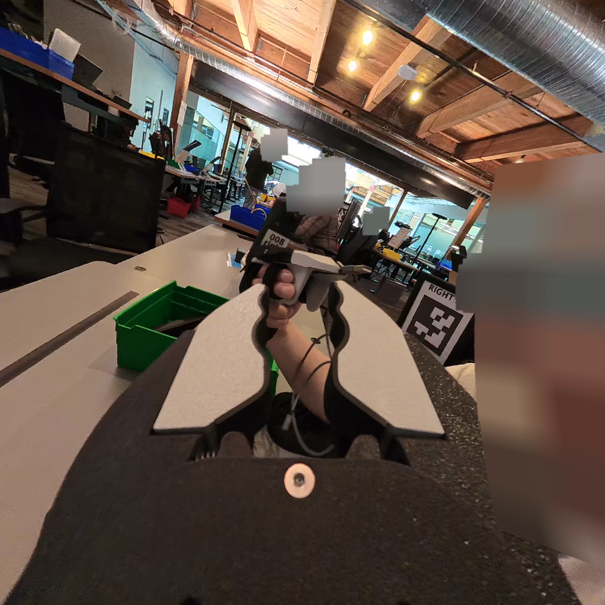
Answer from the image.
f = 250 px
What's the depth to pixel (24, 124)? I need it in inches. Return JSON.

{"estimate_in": 76.3}

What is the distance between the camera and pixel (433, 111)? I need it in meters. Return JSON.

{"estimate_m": 4.952}

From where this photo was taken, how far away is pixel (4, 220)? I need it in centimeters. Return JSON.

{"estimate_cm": 185.6}

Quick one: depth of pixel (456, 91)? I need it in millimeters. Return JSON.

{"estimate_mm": 4136}

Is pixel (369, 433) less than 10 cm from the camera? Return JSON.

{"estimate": true}

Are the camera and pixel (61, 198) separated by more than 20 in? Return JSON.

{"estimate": true}

